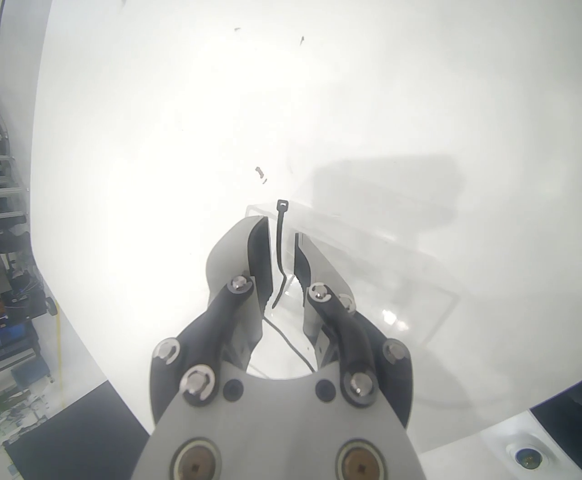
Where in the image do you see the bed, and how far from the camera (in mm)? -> no bed visible
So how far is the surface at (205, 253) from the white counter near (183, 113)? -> 115 millimetres
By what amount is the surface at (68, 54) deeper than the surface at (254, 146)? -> 74 millimetres
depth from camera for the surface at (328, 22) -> 110 millimetres
